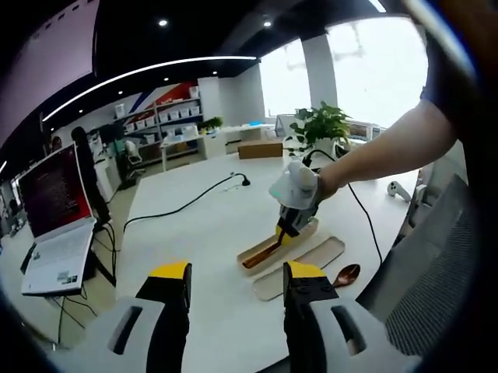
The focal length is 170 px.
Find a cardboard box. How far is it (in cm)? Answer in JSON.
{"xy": [261, 148], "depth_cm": 107.1}
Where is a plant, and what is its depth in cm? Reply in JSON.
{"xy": [324, 122], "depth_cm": 92.9}
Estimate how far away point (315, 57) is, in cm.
231.2
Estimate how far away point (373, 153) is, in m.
0.22
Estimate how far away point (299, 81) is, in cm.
309.9
